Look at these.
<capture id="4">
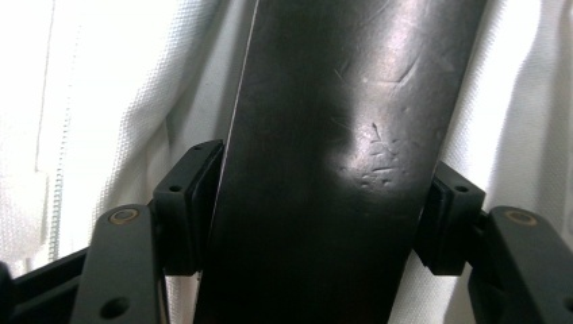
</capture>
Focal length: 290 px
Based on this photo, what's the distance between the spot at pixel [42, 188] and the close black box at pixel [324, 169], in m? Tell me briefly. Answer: They're about 0.081 m apart.
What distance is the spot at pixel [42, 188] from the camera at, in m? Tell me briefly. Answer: About 0.084 m.
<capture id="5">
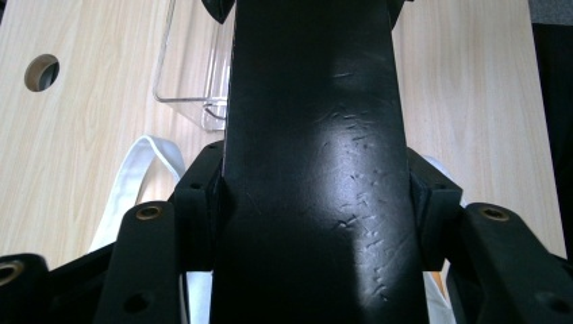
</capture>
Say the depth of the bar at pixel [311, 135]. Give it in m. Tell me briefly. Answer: Estimated at 0.087 m.
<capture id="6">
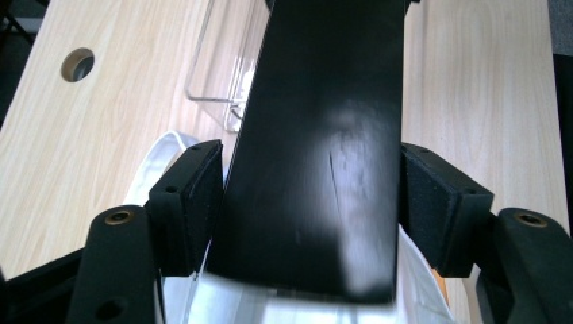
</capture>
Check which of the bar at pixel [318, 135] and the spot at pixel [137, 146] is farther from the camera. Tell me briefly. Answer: Farther: the spot at pixel [137, 146]
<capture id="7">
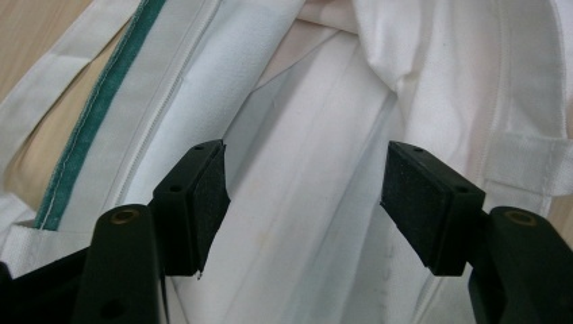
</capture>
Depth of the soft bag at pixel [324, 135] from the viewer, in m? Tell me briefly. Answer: The camera is 0.191 m from the soft bag at pixel [324, 135].
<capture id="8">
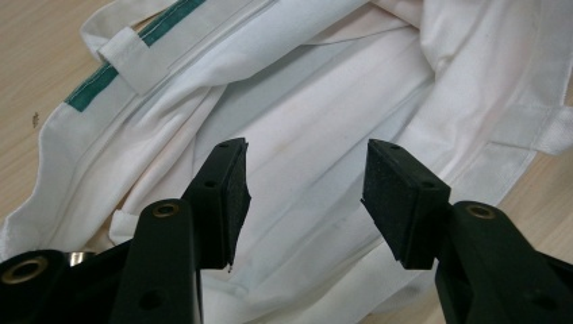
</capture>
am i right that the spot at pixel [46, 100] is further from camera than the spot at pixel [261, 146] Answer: Yes.
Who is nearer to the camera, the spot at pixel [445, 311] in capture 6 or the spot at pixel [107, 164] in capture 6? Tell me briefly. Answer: The spot at pixel [445, 311] in capture 6 is nearer.
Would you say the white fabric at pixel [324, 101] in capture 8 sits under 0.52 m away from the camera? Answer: Yes.
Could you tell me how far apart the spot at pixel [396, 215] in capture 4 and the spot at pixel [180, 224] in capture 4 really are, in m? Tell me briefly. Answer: It comes to 0.050 m.
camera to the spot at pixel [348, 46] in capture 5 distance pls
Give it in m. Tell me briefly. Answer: Roughly 0.095 m.
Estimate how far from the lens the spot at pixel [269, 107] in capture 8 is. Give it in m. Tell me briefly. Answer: It's roughly 0.230 m from the lens.
